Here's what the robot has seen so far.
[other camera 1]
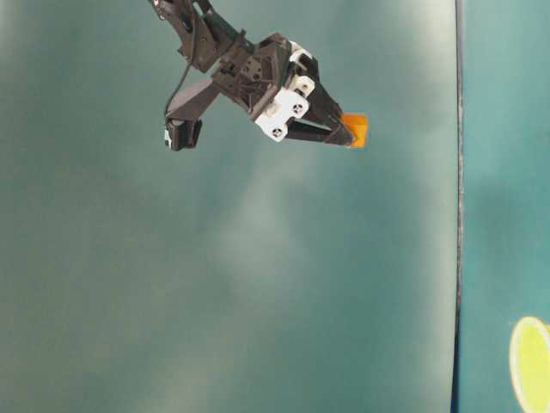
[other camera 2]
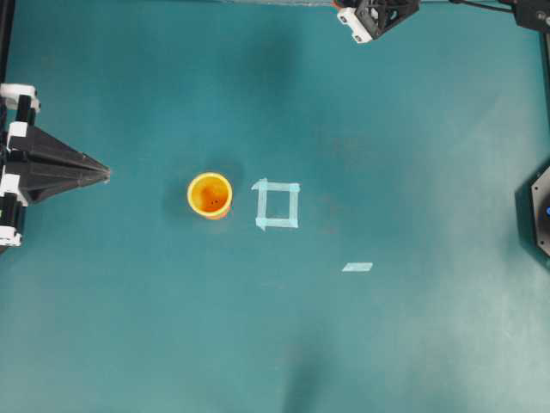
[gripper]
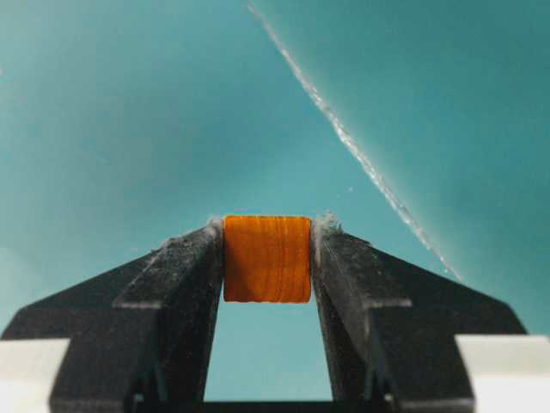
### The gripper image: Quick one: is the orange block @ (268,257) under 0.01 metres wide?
No.

